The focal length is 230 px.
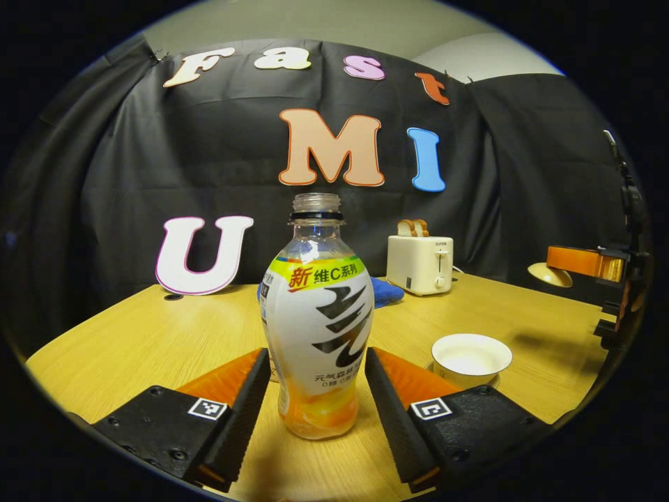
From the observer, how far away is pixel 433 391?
8.0cm

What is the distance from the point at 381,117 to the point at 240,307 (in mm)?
930

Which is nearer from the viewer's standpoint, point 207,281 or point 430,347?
point 430,347

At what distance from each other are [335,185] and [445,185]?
51.5cm

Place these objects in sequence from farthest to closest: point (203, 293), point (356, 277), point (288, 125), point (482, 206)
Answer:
1. point (482, 206)
2. point (288, 125)
3. point (203, 293)
4. point (356, 277)

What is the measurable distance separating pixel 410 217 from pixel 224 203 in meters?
0.673

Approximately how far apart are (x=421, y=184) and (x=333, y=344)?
2.881 ft

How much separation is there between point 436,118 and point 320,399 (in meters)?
1.231

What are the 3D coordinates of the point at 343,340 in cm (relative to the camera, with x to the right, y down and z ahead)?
(0.5, 5.1, 10.5)

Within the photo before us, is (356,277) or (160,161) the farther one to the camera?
(160,161)

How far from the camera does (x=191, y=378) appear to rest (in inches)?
7.12

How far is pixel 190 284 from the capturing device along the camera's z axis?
0.508 metres

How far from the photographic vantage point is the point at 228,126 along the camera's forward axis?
23.62 inches

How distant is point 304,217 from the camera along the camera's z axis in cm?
11.9

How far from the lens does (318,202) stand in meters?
0.120

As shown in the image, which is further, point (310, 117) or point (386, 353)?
point (310, 117)

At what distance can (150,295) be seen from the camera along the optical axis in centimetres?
44.3

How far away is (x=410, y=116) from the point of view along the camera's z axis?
79.7cm

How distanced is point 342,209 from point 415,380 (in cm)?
69.8

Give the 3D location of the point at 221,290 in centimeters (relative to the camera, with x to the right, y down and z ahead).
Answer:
(-32.5, 13.0, 58.0)

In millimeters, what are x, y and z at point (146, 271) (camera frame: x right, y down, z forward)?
(-602, 73, 529)

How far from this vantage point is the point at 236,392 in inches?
3.14

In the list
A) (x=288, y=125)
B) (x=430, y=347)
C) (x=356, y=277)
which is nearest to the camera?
(x=356, y=277)
